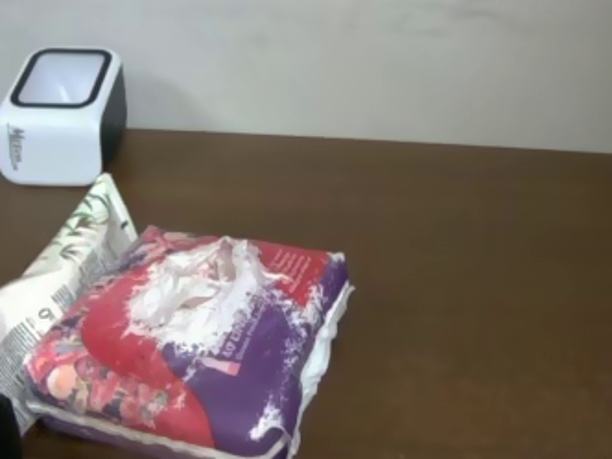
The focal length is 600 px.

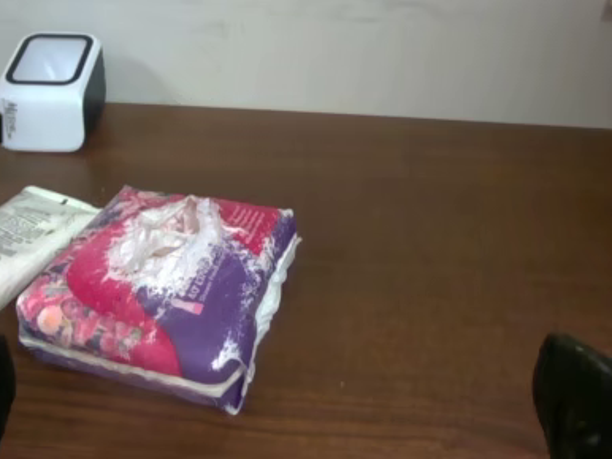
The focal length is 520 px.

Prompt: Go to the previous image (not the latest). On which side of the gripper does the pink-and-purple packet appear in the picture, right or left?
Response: Left.

